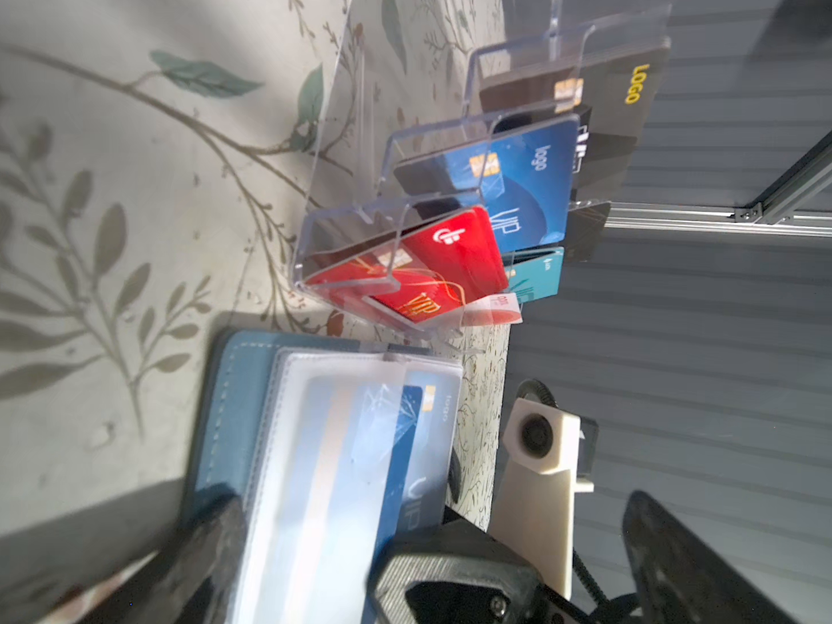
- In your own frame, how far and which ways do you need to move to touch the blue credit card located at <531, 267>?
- Right: 57 mm, then up: 7 mm, then forward: 131 mm
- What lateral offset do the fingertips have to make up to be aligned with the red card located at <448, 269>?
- Right: 8 mm
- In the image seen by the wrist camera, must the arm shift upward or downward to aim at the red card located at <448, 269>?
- Up
